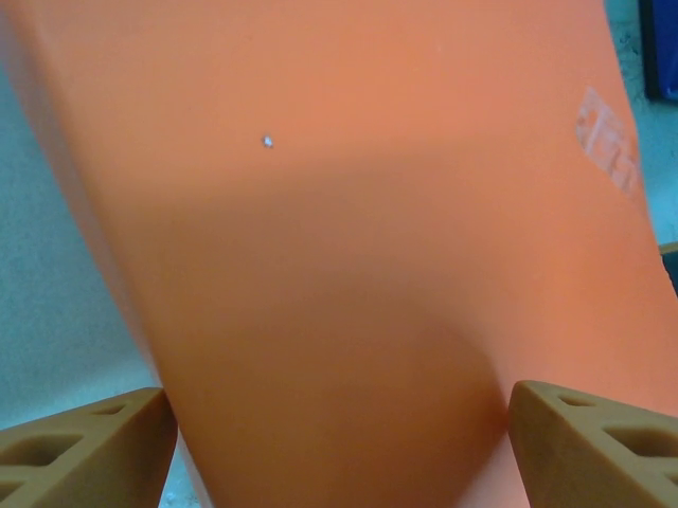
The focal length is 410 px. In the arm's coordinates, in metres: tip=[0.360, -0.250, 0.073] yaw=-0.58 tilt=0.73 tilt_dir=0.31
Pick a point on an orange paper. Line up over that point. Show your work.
Orange paper: at (349, 265)
Going straight down, the gripper lands at: (338, 401)
Offset right in the image ≈ -0.003 m
Offset up in the image ≈ 0.030 m
Image right, in the arm's axes = (cos(yaw), sin(yaw)) = (cos(-0.58), sin(-0.58)) = (0.836, -0.548)
Image up, in the arm's axes = (-sin(yaw), cos(yaw)) = (0.548, 0.836)
Move = offset right * image right + offset up * image up = -0.003 * (0.836, -0.548) + 0.030 * (0.548, 0.836) = (0.014, 0.027) m
New position = tip + move = (0.360, -0.250) + (0.014, 0.027) = (0.374, -0.223) m
Distance to move = sqrt(0.014^2 + 0.027^2) = 0.030 m
Lined up before moving (within 0.02 m)? 0.030 >= 0.02, so no
